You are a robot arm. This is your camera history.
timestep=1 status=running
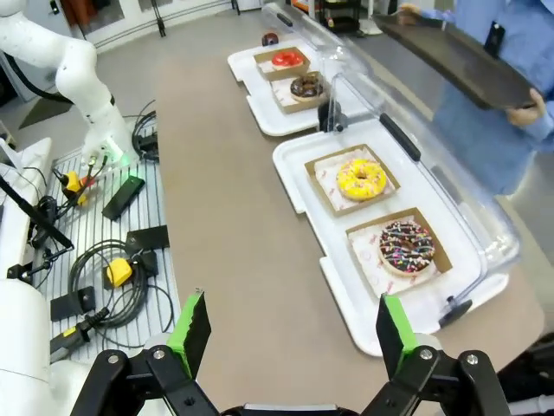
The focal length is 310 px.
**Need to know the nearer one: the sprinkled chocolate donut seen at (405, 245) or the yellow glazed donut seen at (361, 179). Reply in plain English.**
The sprinkled chocolate donut seen at (405, 245) and the yellow glazed donut seen at (361, 179) differ in depth, and the closer of them is the sprinkled chocolate donut.

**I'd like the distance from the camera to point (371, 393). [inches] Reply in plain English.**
The range from the camera to point (371, 393) is 15.4 inches.

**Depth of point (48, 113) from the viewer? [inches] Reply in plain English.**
The depth of point (48, 113) is 107.4 inches.

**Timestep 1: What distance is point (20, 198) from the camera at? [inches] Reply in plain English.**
Point (20, 198) sits 19.2 inches from the camera.

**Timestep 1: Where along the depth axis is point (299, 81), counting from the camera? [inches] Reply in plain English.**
The range from the camera to point (299, 81) is 30.5 inches.

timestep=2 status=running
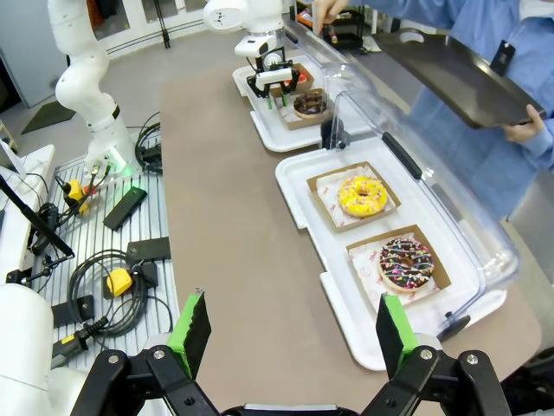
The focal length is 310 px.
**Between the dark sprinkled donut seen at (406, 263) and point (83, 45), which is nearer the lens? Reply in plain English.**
In this photo, of point (83, 45) and the dark sprinkled donut seen at (406, 263), the one closer to the camera is the dark sprinkled donut seen at (406, 263).

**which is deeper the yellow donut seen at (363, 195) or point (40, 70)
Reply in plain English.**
Checking the yellow donut seen at (363, 195) against point (40, 70), the farther from the camera turns out to be point (40, 70).

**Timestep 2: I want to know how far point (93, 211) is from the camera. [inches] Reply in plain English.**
Seen from the camera, point (93, 211) lies at a depth of 33.6 inches.

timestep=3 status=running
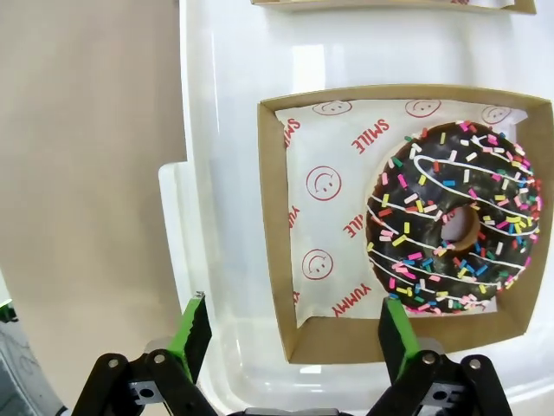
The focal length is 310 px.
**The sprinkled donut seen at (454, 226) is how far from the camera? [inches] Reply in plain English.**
The distance from the camera to the sprinkled donut seen at (454, 226) comes out to 5.3 inches.

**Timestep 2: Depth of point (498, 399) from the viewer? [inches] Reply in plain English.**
Point (498, 399) lies at roughly 2.6 inches from the camera.

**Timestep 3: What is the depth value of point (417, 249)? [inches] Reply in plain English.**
The distance from the camera to point (417, 249) is 4.8 inches.

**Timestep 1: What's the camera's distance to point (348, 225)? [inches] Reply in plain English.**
The camera is separated from point (348, 225) by 21.6 inches.

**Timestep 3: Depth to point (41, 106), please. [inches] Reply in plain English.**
The camera depth at point (41, 106) is 6.9 inches.

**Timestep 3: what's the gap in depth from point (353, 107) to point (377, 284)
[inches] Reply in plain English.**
Subtracting the depth of point (353, 107) from that of point (377, 284) gives 0.9 inches.

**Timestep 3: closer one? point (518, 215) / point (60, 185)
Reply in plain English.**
Between point (60, 185) and point (518, 215), the nearer to the camera turns out to be point (518, 215).

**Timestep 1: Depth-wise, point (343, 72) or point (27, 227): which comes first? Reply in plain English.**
Of point (27, 227) and point (343, 72), the one nearer the lens is point (343, 72).

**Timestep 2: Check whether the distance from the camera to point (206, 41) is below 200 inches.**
Yes

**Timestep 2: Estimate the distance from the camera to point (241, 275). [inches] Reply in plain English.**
The distance between the lens and point (241, 275) is 21.1 inches.

